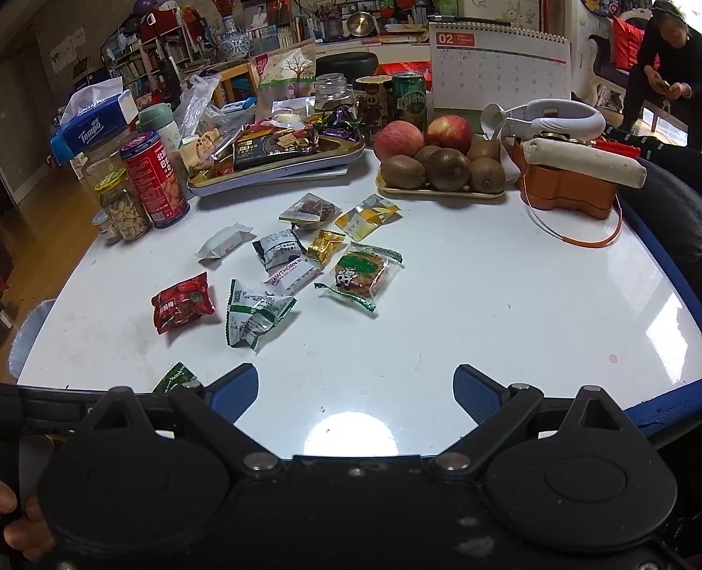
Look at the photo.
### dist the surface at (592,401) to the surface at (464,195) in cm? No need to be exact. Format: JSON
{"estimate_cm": 39}

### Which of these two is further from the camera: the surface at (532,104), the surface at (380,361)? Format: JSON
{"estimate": "surface at (532,104)"}

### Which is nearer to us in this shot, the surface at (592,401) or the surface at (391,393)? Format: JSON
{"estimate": "surface at (592,401)"}

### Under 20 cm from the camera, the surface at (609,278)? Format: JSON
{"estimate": false}

